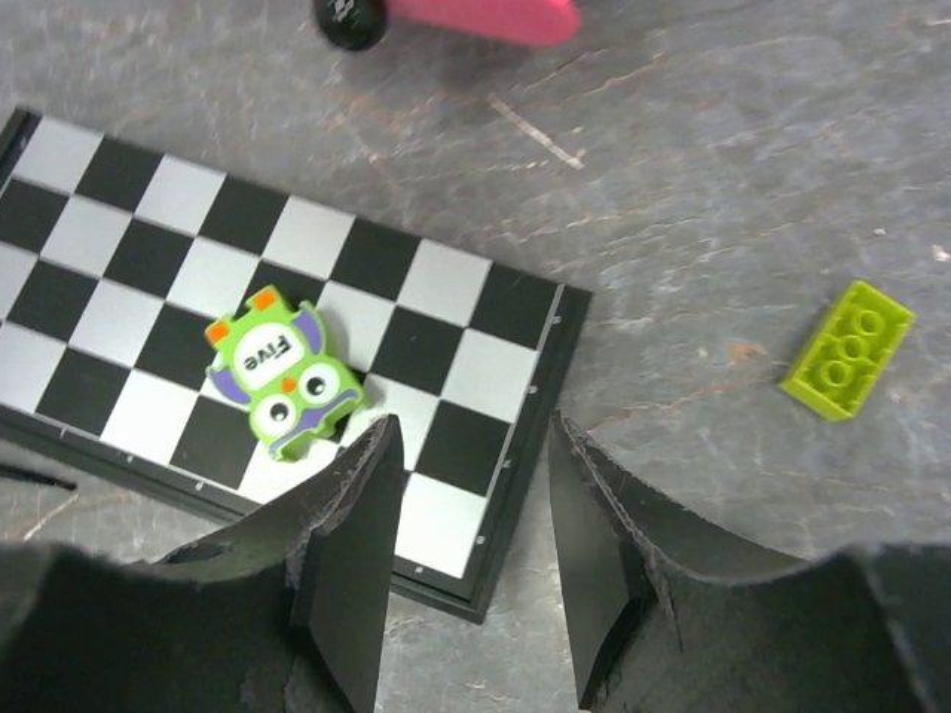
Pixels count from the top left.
Q: In a mirror-image copy of this picture, where would the black knob be relative to the lime brick near (853,342): right or left? Answer in JSON.
A: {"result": "right"}
Q: If the lime brick near (853,342) and the black knob were packed in a box in reverse order from how the photo shows them, which side would the lime brick near (853,342) be on, left or right? Answer in JSON.
A: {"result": "left"}
